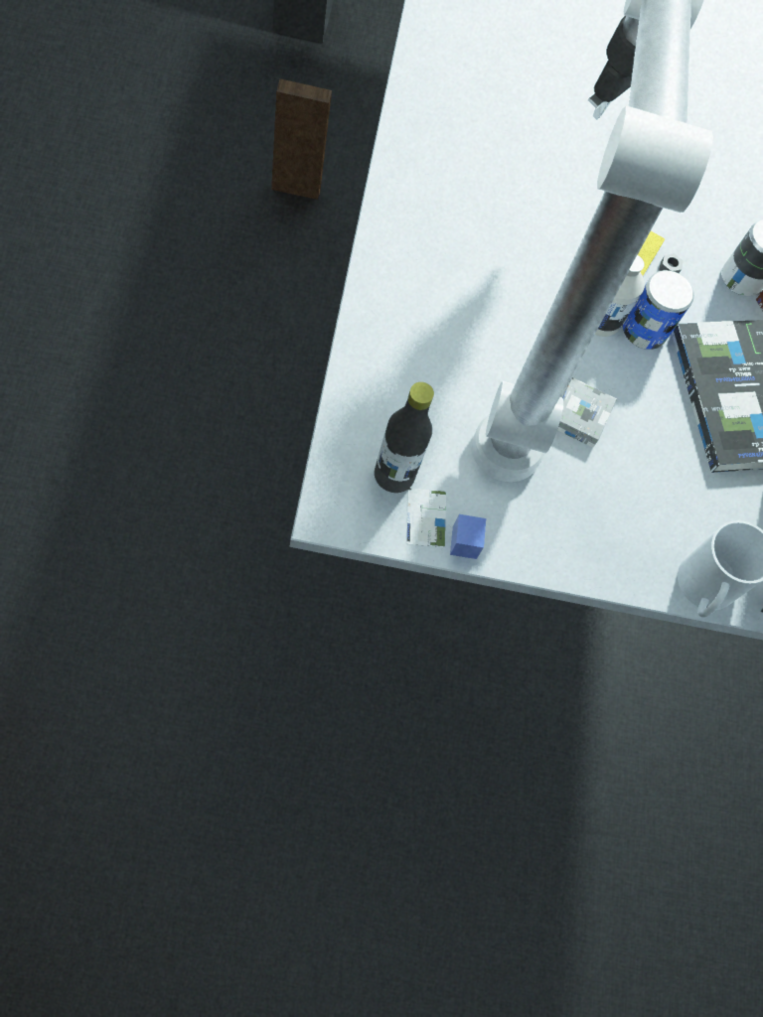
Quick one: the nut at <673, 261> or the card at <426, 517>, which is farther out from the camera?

The nut.

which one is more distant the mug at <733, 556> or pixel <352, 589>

Pixel <352, 589>.

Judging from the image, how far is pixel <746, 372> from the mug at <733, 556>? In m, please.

0.31 metres.

